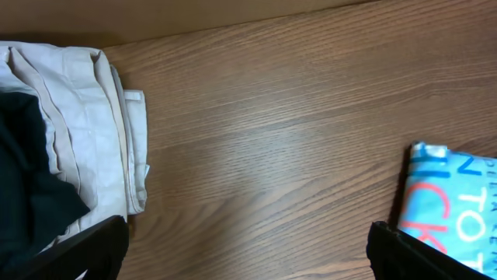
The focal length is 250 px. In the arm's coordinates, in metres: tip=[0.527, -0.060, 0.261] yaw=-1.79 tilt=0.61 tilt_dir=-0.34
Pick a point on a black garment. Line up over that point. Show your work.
Black garment: pixel (42, 205)
Where the gripper would land: (231, 193)
Gap right in the picture ≈ -0.184 m
Gap up in the picture ≈ -0.009 m
Picture right, in the arm's axes = (cos(yaw), sin(yaw)) = (cos(-1.79), sin(-1.79)) = (-0.217, -0.976)
Picture up, in the arm's axes = (-sin(yaw), cos(yaw)) = (0.976, -0.217)
Move = gap right × picture right + gap up × picture up = -0.184 × (-0.217, -0.976) + (-0.009) × (0.976, -0.217) = (0.031, 0.182) m
New position = tip + move = (0.527, -0.060) + (0.031, 0.182) = (0.558, 0.122) m
Distance to move = √(0.031² + 0.182²) = 0.185 m
Lined up to begin with (within 0.02 m)? 0.185 ≥ 0.02, so no
